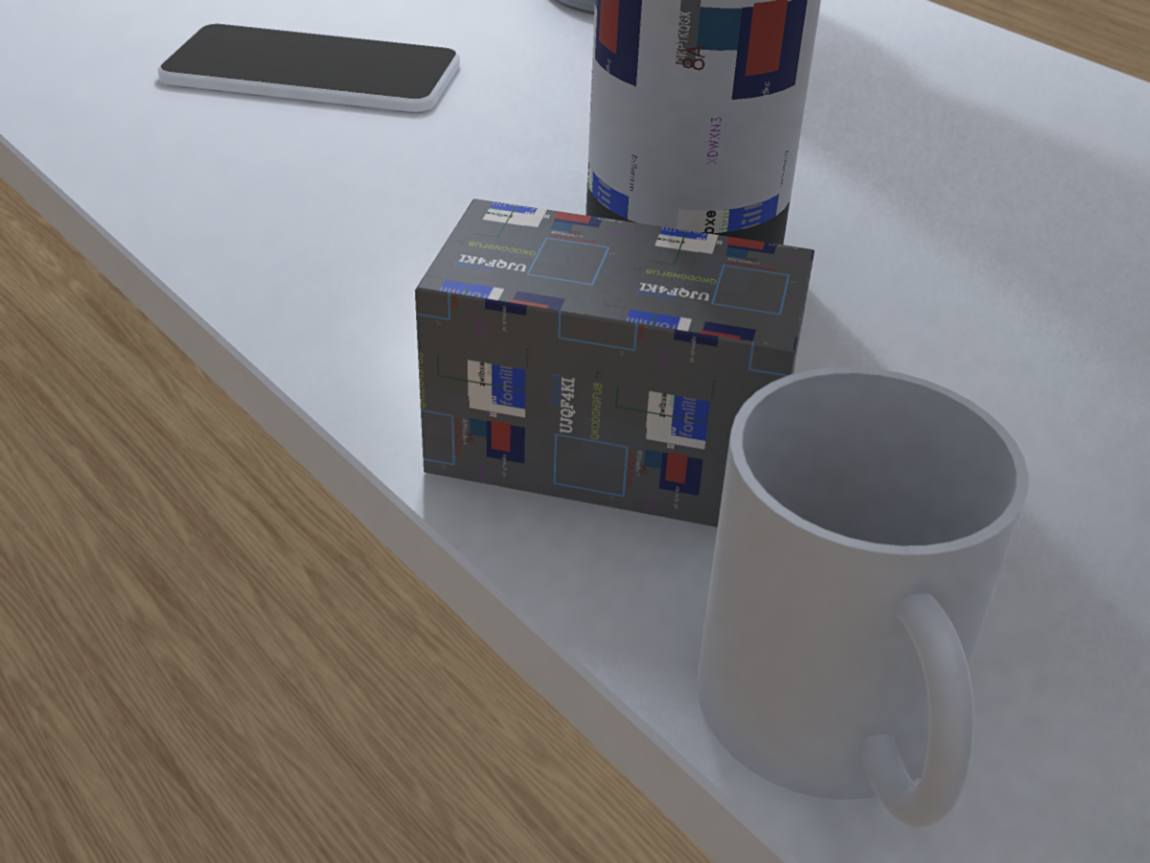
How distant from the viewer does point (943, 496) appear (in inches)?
14.64

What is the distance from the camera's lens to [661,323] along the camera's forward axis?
1.339 ft

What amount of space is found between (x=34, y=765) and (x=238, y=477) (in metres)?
0.424

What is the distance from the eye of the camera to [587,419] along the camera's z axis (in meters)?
0.435

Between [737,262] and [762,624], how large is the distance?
0.481ft

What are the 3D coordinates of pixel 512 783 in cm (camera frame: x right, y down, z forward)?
(-5.8, 32.3, 119.9)

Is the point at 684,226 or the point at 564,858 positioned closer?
the point at 684,226

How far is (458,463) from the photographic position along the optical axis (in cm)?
46.1

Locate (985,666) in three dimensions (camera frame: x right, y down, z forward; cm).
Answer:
(12.7, 7.3, 40.5)

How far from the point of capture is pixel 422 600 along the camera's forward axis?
137.6 centimetres

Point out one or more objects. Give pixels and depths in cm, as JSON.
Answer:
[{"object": "box", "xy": [599, 354], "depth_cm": 41.8}]

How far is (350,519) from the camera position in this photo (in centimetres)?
147.1

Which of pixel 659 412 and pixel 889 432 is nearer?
pixel 889 432

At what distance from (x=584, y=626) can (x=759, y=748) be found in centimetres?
7.4

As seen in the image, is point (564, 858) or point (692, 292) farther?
point (564, 858)

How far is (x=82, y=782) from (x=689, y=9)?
0.981 meters

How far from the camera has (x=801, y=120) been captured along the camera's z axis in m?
0.531

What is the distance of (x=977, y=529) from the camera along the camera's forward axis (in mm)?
361
